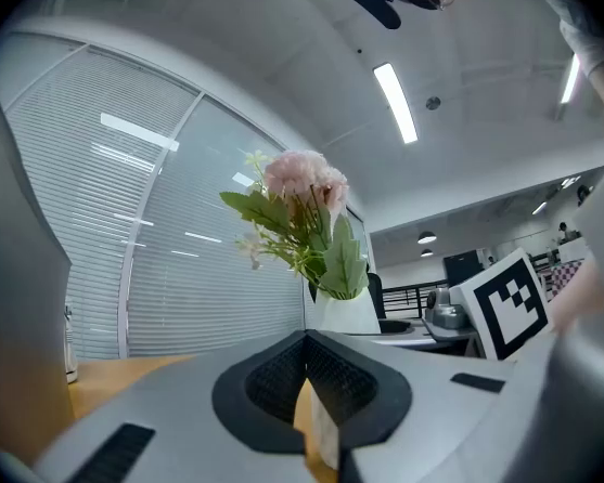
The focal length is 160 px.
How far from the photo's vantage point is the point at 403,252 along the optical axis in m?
5.538

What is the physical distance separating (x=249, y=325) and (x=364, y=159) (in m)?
3.469

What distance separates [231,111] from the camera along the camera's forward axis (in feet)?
3.498

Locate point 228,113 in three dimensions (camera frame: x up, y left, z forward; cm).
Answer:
(104.0, 58.9, 105.8)

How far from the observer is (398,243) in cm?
546.3

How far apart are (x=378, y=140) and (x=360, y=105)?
78.7 centimetres

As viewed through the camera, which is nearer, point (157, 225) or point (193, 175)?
point (157, 225)

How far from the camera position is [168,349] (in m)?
0.489

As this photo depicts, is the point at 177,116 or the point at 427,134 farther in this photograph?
the point at 427,134

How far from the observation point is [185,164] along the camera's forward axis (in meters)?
0.748

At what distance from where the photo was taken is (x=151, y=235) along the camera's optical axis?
0.563 metres

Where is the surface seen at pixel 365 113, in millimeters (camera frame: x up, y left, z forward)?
(2085, -1033, 2166)

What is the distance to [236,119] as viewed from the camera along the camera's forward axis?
112.2 cm

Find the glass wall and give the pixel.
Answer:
[168, 249]

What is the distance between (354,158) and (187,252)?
3.323m

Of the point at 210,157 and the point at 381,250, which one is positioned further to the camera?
the point at 381,250

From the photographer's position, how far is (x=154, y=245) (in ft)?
1.857

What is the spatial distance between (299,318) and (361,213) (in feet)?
8.242
